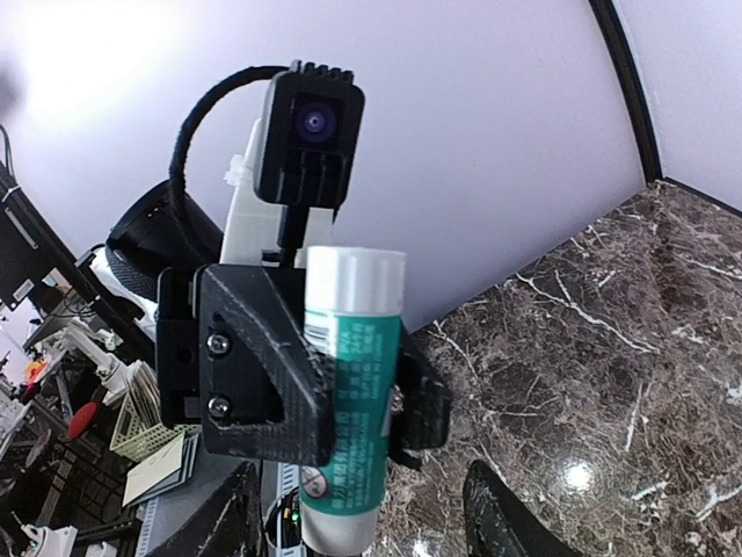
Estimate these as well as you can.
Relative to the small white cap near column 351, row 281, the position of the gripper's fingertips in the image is lower.
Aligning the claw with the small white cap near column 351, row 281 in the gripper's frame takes 0.2 cm to the left and 5.0 cm up.
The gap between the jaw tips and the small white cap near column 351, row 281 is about 5.2 cm.
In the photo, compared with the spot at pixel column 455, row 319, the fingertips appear lower.
